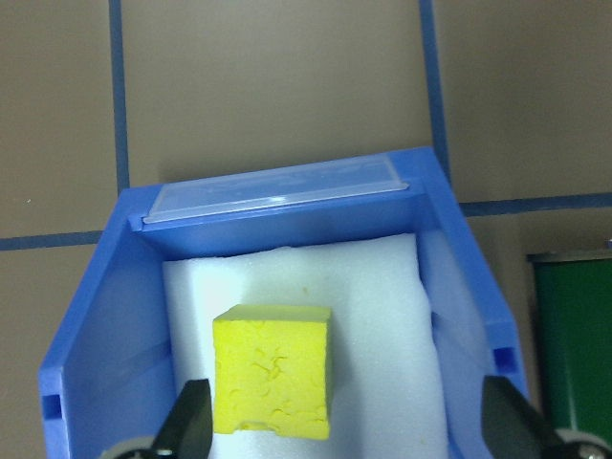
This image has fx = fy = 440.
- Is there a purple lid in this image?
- Nope.
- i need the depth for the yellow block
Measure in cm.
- 22.7cm.
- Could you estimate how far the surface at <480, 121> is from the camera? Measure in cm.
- 31.4cm.
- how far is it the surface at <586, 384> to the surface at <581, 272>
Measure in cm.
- 6.0cm.
